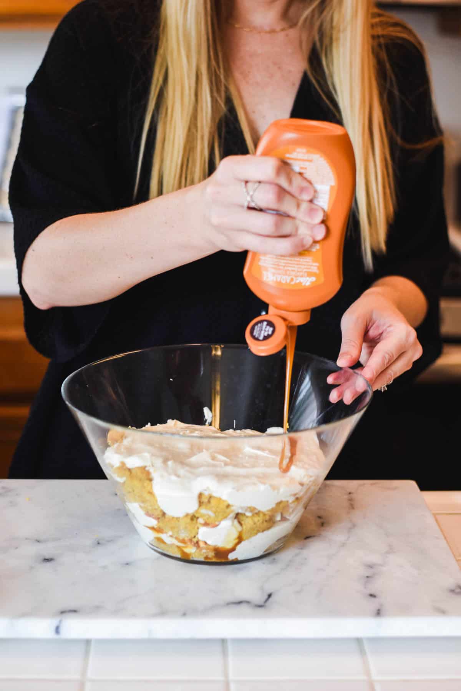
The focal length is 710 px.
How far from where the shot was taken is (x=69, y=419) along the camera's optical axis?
1.15m

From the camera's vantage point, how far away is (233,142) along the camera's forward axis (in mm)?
1105

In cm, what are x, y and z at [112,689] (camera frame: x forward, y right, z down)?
(58, -10, 28)

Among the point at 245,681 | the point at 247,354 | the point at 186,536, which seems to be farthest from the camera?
the point at 247,354

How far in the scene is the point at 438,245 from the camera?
128cm

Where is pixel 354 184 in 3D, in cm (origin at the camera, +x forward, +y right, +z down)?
(68, 12, -15)

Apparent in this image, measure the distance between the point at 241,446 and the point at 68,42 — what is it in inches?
27.2

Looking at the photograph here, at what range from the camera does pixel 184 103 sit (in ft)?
3.50

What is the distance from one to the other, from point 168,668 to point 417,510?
37cm

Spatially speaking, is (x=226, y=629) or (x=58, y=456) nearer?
(x=226, y=629)

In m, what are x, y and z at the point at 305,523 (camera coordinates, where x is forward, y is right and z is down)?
(0.81, 0.09, 0.20)

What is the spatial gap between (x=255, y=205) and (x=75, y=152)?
0.46 meters

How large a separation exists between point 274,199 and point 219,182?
6 centimetres

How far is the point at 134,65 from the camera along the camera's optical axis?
3.57ft

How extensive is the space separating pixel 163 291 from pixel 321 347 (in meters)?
0.27

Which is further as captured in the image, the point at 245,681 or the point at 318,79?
the point at 318,79

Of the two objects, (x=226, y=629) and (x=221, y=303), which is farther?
(x=221, y=303)

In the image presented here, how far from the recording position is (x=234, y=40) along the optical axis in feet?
3.81

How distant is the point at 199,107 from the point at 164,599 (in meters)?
0.72

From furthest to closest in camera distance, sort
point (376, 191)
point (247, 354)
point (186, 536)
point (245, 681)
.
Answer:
point (376, 191)
point (247, 354)
point (186, 536)
point (245, 681)

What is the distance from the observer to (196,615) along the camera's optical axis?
642 millimetres

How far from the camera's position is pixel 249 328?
28.3 inches

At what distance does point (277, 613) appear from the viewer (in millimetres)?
647
